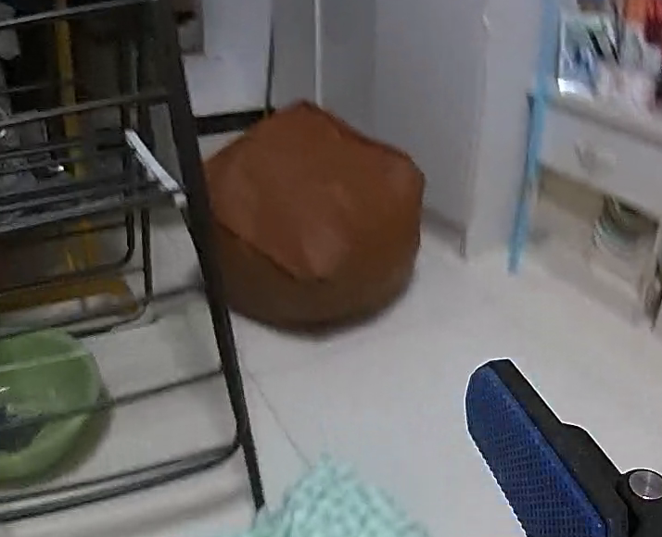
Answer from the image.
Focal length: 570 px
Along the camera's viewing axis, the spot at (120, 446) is 98.3 cm out.
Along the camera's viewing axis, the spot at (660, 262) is 121.6 cm out.
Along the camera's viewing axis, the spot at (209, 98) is 242.3 cm out.
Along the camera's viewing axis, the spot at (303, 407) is 112.2 cm out.
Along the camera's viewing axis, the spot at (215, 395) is 113.6 cm out.
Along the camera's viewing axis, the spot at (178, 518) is 85.1 cm out.
